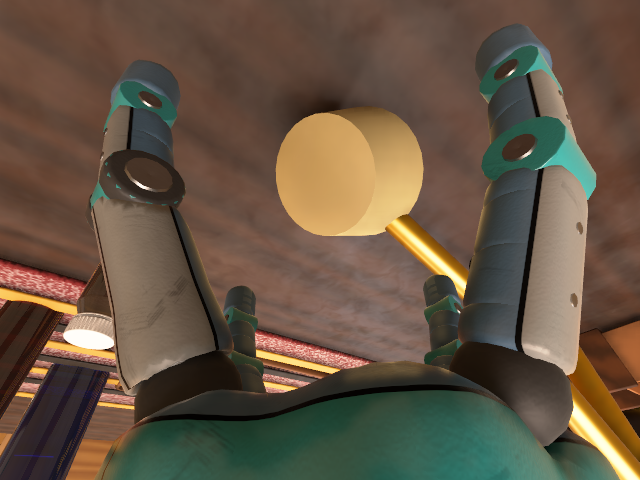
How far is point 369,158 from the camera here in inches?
6.14

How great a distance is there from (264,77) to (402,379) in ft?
0.69

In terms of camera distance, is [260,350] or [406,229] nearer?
[406,229]

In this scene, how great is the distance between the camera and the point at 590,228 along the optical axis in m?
0.32

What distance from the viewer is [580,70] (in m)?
0.20

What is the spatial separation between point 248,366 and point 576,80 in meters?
0.27

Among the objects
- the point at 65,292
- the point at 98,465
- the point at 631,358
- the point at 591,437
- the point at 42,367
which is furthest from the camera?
the point at 98,465

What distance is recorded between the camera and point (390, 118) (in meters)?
0.18

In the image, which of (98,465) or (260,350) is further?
(98,465)

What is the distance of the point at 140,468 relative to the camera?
0.03 m

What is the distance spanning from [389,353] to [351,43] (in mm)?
488

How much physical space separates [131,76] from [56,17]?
0.521ft

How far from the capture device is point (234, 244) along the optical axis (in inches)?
12.32

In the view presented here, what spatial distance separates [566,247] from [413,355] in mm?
558

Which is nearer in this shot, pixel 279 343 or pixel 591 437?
pixel 591 437

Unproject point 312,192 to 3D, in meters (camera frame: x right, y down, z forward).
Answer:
(-0.004, -0.028, 0.176)

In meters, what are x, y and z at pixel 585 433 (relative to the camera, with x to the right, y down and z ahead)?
(0.171, 0.125, 0.195)

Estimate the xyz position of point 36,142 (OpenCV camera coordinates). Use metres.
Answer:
(-0.210, -0.072, 0.224)

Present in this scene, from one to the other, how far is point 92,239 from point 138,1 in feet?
0.74

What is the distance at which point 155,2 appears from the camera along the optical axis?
0.549 feet

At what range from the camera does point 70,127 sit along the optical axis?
21.6 centimetres

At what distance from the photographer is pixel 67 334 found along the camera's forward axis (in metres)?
0.25

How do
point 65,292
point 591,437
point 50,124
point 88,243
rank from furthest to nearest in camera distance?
point 65,292, point 88,243, point 50,124, point 591,437
